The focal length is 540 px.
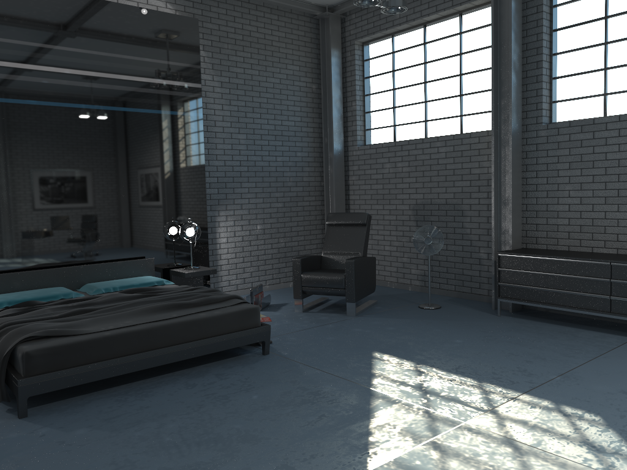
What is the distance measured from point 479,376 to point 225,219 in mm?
4154

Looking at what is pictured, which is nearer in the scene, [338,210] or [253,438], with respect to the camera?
[253,438]

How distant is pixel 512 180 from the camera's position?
5.76 metres

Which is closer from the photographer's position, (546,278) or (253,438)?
(253,438)

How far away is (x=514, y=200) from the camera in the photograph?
19.0 ft

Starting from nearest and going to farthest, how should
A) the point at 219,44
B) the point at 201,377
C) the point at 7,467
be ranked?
the point at 7,467 → the point at 201,377 → the point at 219,44

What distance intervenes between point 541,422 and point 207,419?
1.97 meters

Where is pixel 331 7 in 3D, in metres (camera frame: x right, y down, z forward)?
(0.26, -3.28, 7.82)

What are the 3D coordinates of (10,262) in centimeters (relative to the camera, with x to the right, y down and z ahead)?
(-301, 27, 541)

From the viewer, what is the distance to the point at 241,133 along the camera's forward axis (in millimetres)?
7222

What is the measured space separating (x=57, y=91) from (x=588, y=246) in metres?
5.65

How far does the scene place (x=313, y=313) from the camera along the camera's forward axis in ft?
20.0

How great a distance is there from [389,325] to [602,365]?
6.45 ft

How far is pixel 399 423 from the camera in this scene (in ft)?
10.4

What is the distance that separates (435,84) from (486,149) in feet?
4.18

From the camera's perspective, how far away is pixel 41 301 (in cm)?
469

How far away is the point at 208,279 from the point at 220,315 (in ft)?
8.43

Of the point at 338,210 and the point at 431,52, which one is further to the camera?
the point at 338,210

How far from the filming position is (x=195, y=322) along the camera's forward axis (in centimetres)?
418

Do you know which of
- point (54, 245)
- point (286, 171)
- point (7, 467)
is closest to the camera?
point (7, 467)

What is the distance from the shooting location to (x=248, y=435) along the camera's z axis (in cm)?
308

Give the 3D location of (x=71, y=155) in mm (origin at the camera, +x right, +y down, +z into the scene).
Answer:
(-2549, -843, 5730)

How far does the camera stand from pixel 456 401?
11.4 feet
